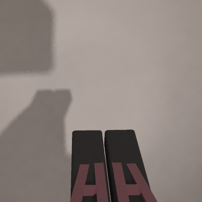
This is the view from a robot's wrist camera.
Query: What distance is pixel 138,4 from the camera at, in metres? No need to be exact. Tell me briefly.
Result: Seen from the camera, pixel 138,4 lies at a depth of 0.18 m.
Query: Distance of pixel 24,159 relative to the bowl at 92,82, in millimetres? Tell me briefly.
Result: distance from the bowl at 92,82 to pixel 24,159 is roughly 66 mm
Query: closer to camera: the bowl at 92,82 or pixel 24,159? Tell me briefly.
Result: From the camera's viewpoint, the closer of the bowl at 92,82 and pixel 24,159 is pixel 24,159.
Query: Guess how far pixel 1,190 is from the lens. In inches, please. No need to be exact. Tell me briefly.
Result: The estimated depth of pixel 1,190 from the camera is 5 in.
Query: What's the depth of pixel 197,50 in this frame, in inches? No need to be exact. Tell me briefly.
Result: Pixel 197,50 appears at a camera distance of 7 in.
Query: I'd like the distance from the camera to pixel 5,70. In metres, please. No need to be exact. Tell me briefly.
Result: The depth of pixel 5,70 is 0.16 m.
